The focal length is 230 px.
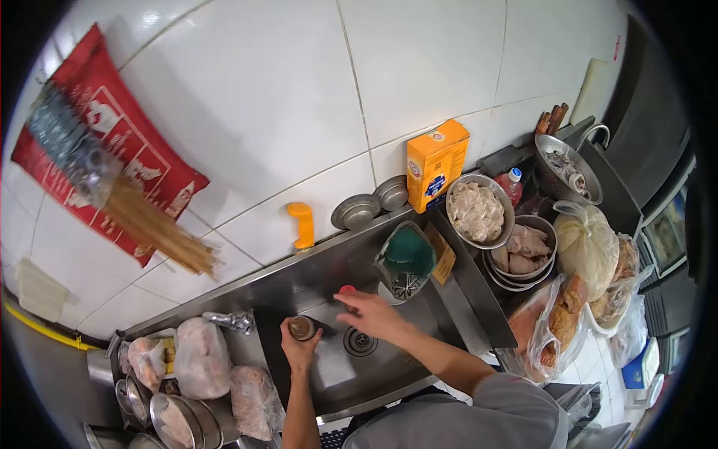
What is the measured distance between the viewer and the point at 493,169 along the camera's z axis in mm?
478

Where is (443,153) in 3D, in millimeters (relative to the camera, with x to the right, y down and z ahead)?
(161, -126, 364)

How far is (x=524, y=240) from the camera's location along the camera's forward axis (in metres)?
0.383

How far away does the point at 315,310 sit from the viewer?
30.33 inches

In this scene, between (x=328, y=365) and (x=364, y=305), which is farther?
(x=328, y=365)

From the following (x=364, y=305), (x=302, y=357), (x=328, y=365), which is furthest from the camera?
(x=328, y=365)

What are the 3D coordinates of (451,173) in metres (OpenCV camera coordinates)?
(0.203, -0.107, 0.427)

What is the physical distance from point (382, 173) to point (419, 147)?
0.306 feet

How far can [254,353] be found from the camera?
53.4cm

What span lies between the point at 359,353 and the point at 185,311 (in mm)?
564

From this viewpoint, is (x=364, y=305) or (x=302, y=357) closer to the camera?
(x=364, y=305)

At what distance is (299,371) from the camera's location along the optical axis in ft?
1.441

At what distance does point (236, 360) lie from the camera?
527 mm

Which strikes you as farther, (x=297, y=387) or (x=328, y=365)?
(x=328, y=365)

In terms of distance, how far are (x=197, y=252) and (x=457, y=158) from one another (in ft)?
1.464

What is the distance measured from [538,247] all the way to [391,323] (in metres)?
0.346

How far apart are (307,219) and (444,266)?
1.167 ft

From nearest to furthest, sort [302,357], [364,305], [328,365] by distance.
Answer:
[364,305], [302,357], [328,365]

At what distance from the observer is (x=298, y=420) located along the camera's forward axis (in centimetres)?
34.3

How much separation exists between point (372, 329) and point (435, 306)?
446mm

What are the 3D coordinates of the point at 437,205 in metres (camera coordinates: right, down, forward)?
(0.196, -0.048, 0.497)

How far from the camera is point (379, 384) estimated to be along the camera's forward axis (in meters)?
0.615

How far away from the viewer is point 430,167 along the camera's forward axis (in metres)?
0.373
